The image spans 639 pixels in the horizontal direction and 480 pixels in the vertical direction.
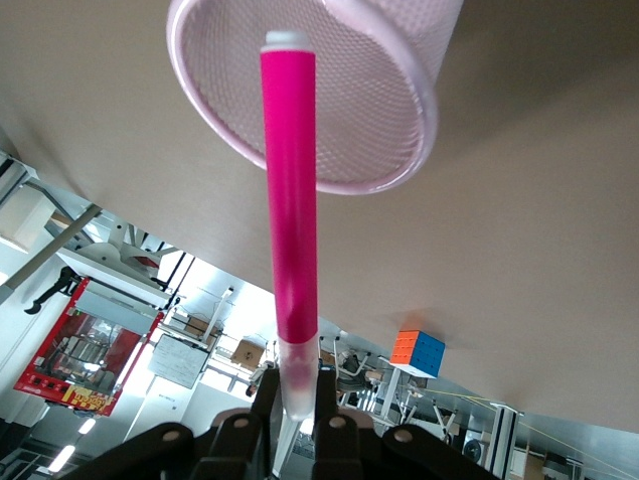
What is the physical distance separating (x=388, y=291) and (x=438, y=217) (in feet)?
0.708

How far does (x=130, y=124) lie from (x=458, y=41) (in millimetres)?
314

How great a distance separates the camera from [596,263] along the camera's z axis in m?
0.295

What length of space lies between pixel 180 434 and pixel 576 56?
212 mm

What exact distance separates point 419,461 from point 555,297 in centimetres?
33.5

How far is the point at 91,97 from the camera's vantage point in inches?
14.03

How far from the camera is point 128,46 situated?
0.276m

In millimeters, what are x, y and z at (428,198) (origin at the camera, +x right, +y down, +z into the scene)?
(85, -32, 303)

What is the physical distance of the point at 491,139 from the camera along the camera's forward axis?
8.98 inches

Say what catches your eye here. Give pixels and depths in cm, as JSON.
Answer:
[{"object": "pink marker", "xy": [289, 200], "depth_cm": 10.6}]

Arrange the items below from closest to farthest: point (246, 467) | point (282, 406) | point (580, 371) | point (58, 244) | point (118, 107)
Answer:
point (246, 467) → point (282, 406) → point (118, 107) → point (580, 371) → point (58, 244)

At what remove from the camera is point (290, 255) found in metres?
0.115

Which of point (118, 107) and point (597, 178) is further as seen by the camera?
point (118, 107)

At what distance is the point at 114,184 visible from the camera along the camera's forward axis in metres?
0.549

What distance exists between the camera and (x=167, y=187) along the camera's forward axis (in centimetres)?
48.2

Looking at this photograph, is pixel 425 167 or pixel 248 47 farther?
pixel 425 167

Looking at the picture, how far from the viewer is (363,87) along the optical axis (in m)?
0.174

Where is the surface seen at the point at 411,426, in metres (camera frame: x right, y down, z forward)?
(0.026, 0.054, 0.111)
